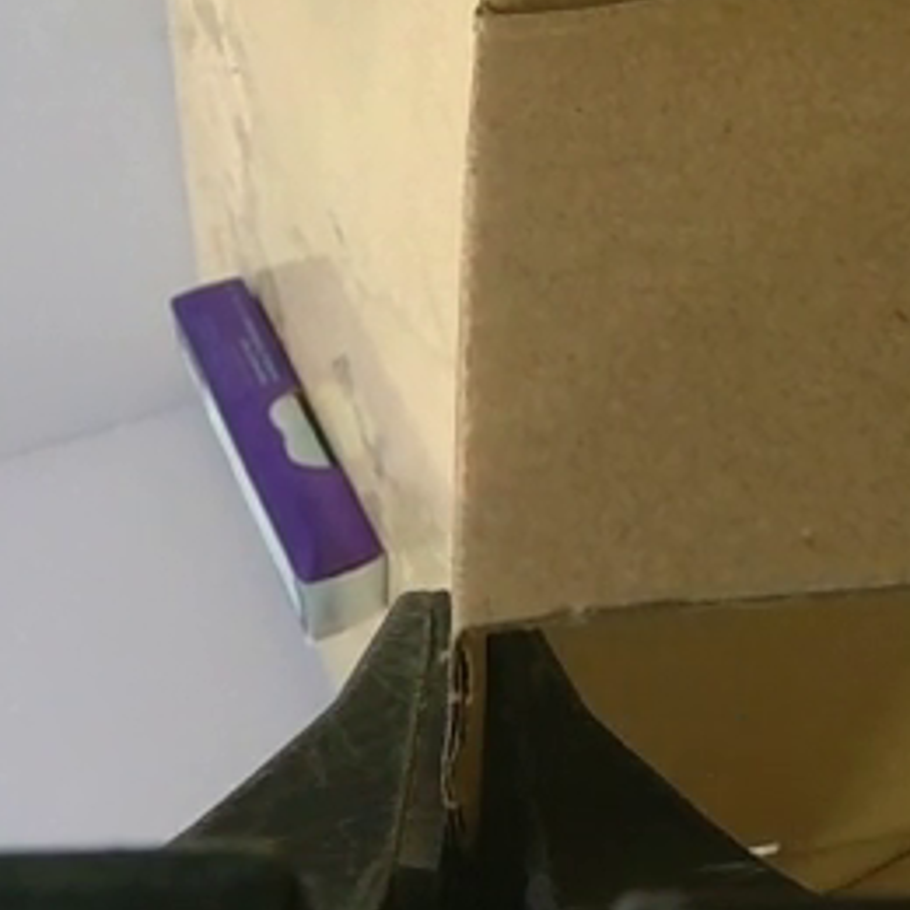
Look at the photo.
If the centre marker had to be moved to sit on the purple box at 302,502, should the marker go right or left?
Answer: left
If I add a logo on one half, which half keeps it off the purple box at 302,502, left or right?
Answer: right
